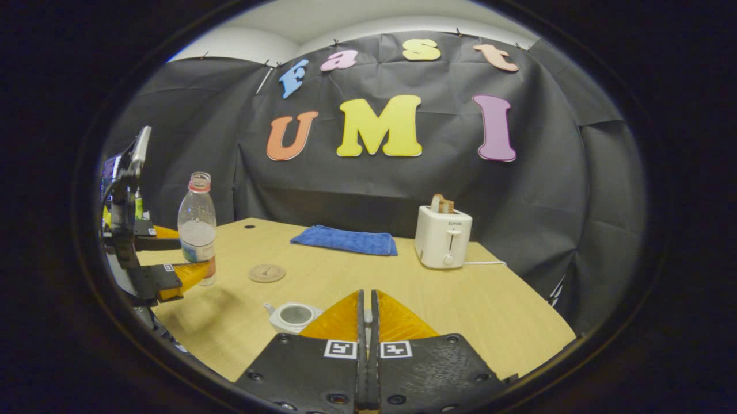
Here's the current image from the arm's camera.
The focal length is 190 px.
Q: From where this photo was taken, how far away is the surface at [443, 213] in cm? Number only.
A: 51.0
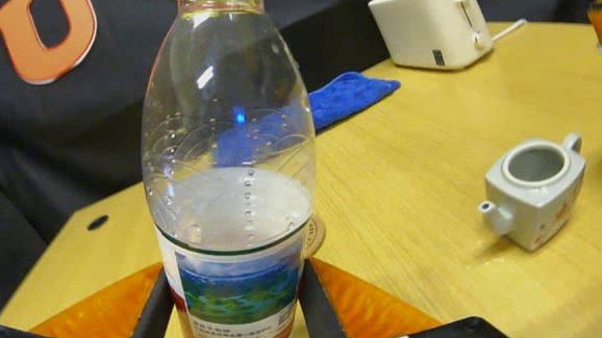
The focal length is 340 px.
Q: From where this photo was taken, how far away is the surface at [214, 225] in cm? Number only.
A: 9.6
